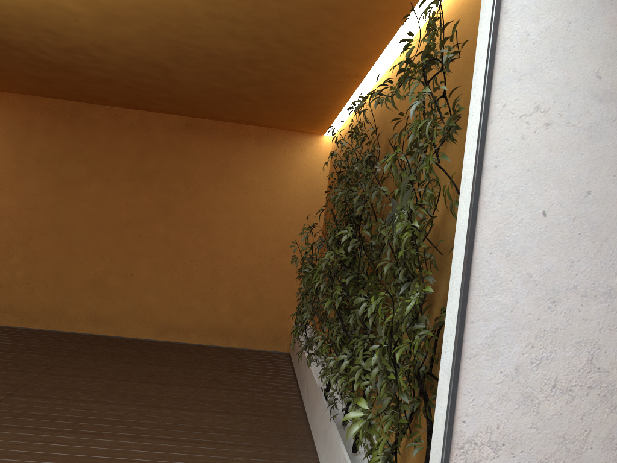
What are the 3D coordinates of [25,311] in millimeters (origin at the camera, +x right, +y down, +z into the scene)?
(-3680, 1044, 6937)

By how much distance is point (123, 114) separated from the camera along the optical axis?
7052 millimetres

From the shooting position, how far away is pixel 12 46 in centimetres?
484

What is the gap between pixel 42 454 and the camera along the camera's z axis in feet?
11.3

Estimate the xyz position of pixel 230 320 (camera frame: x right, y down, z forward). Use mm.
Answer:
(-1050, 1196, 7189)

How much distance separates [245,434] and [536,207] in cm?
325

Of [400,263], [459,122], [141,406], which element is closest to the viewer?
[400,263]

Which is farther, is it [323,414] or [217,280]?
[217,280]

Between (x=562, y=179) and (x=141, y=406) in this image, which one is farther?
(x=141, y=406)

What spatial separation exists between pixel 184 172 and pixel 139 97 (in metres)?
1.19

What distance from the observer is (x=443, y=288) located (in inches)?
97.6

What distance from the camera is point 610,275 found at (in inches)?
64.8

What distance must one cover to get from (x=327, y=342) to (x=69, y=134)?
534 centimetres

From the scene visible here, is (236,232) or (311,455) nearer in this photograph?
(311,455)

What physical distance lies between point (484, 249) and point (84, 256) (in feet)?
21.1

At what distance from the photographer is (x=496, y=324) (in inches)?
63.4

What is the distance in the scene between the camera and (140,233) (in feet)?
23.2

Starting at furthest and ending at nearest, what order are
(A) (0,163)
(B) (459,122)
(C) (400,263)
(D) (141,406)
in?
(A) (0,163) → (D) (141,406) → (B) (459,122) → (C) (400,263)

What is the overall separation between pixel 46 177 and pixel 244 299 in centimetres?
304

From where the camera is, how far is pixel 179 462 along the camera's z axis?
354cm

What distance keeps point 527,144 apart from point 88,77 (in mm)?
5200

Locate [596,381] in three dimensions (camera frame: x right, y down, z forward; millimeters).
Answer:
(884, 460, 1641)

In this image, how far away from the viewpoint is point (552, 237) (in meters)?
1.63
